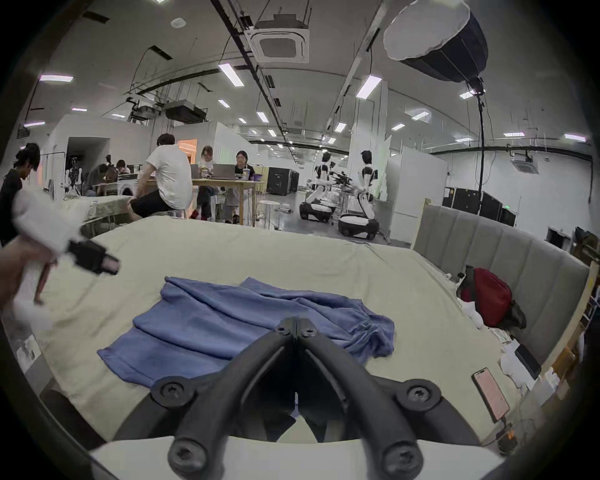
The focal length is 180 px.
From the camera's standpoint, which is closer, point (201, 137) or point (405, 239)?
point (405, 239)

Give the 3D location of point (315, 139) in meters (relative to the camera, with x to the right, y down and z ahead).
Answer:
(0.788, -5.126, 8.085)

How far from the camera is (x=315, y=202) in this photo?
4.00 m

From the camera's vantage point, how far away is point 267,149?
322.86 inches

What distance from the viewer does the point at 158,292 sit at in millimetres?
380

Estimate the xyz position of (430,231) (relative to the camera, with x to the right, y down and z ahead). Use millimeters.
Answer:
(820, -56, 924)

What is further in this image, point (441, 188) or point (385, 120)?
point (385, 120)

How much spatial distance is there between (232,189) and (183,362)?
2518 millimetres

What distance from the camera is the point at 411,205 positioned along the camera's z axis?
273.7cm

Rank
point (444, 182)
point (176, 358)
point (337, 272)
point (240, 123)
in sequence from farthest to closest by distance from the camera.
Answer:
point (240, 123), point (444, 182), point (337, 272), point (176, 358)

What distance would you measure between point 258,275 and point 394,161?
3535 millimetres

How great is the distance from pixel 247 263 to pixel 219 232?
1.315 ft

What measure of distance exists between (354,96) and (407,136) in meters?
3.83

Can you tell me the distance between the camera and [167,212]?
4.543 ft

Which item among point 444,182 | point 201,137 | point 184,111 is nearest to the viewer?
point 444,182

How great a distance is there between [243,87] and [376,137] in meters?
5.79

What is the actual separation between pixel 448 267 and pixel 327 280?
2.303ft

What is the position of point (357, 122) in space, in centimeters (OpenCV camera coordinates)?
(191.3, -393.1, 493.6)

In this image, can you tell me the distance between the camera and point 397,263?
826 mm

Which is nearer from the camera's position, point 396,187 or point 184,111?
point 396,187

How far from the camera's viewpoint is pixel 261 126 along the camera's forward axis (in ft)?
25.28

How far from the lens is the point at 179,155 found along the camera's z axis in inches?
52.02

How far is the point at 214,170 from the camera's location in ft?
6.67
